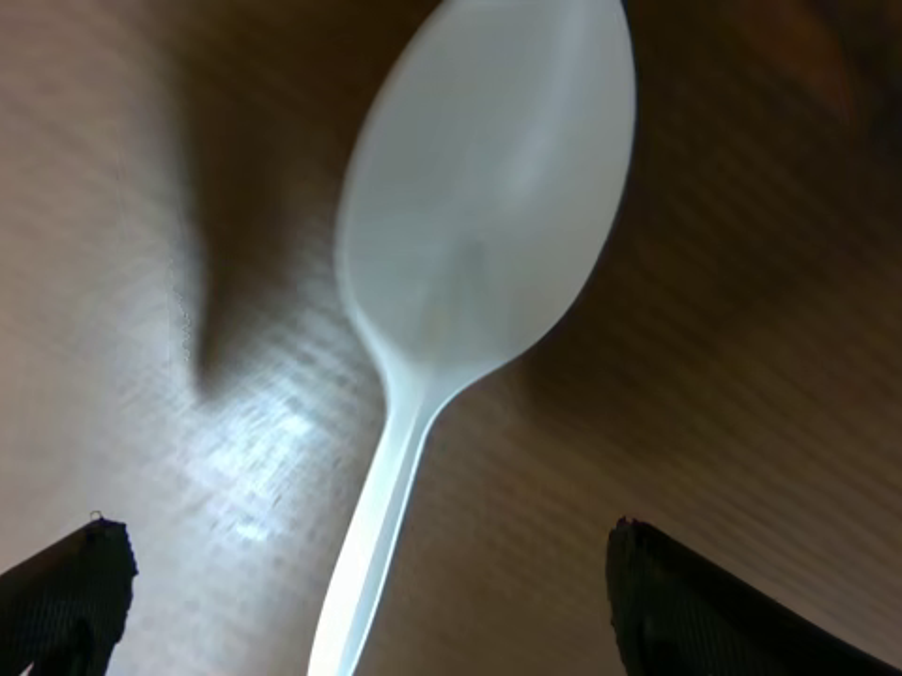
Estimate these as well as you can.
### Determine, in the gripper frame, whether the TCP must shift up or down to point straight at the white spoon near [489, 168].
To aim directly at the white spoon near [489, 168], the end effector must shift, in its own frame, up.

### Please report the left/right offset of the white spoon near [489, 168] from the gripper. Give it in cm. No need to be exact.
Roughly 2 cm to the right for the white spoon near [489, 168].

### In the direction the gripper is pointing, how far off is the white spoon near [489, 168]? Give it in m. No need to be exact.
0.03 m forward.

